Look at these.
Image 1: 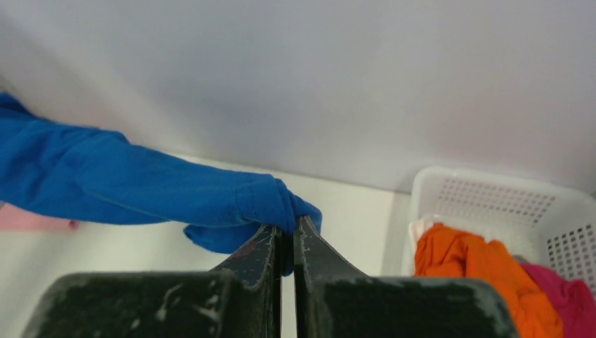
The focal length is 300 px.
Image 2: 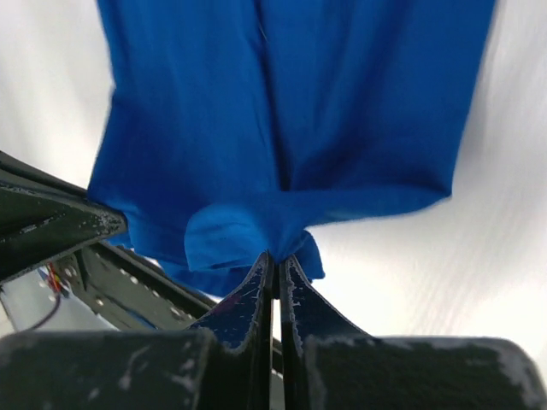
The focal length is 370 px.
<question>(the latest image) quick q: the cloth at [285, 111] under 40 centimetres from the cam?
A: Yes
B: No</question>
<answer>A</answer>
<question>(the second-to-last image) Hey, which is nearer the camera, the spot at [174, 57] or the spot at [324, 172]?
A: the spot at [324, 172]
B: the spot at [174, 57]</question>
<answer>B</answer>
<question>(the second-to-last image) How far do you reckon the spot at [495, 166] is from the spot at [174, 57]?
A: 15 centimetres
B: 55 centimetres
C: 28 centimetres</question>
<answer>B</answer>
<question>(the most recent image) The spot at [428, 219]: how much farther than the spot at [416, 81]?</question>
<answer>3 centimetres.</answer>
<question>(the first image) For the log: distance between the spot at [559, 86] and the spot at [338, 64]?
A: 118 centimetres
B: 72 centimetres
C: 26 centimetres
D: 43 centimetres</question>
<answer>C</answer>
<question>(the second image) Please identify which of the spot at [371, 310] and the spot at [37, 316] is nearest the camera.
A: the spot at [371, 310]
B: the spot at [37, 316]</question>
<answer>A</answer>
